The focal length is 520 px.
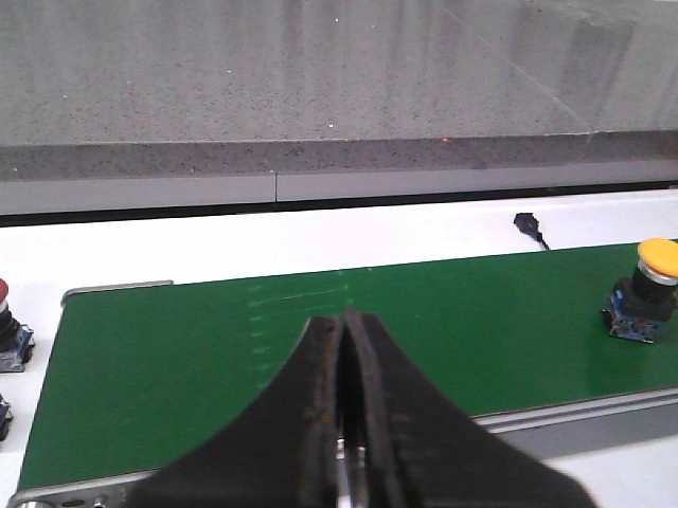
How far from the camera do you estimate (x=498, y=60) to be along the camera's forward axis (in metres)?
0.779

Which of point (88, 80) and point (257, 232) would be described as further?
point (88, 80)

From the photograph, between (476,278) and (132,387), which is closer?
(132,387)

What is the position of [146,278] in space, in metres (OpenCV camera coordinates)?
(-0.185, 0.046, 0.499)

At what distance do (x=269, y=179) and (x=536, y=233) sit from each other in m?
0.309

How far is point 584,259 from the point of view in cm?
45.6

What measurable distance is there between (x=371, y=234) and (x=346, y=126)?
12.3cm

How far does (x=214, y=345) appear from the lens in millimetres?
360

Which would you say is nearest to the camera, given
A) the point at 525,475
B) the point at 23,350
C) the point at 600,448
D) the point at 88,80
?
the point at 525,475

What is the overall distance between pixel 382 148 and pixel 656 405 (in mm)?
341

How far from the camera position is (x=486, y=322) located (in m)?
0.392

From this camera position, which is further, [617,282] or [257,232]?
[257,232]

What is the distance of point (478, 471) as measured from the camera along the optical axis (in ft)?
0.200

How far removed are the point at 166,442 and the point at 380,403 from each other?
0.265 meters

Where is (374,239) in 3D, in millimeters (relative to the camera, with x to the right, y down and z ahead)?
(38, 10, 575)

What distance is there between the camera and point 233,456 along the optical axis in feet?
0.208

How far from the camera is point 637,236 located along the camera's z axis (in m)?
0.617

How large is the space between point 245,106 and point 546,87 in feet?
1.335

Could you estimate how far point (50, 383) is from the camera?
327mm

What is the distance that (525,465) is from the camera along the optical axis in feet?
0.206

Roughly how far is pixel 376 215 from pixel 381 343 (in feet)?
1.678

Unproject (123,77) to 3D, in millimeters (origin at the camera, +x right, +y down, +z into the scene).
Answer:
(-261, -185, 632)

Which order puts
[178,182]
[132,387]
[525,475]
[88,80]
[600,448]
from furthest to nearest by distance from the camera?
[88,80] > [178,182] > [600,448] > [132,387] > [525,475]
